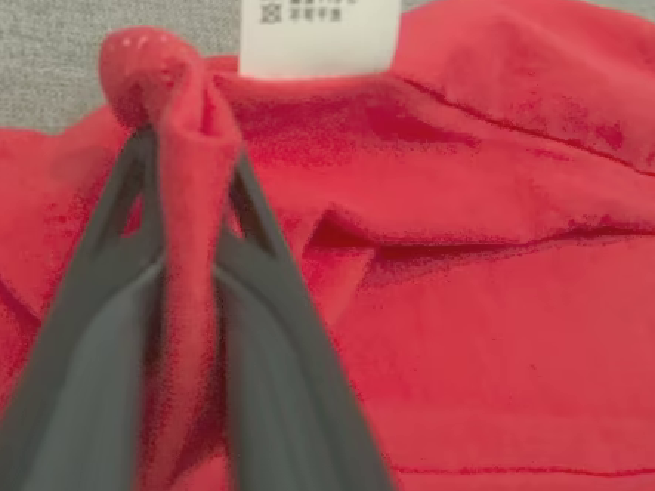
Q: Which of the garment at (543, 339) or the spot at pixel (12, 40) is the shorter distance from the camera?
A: the spot at pixel (12, 40)
